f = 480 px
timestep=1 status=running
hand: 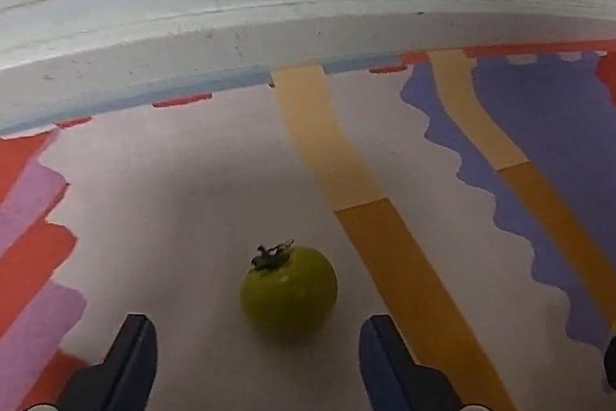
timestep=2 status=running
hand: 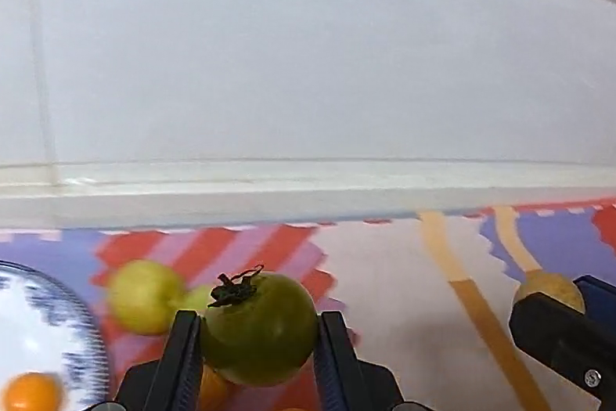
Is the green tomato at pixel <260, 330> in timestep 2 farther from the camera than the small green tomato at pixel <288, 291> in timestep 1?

no

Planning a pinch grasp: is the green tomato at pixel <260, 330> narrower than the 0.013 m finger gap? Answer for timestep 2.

no

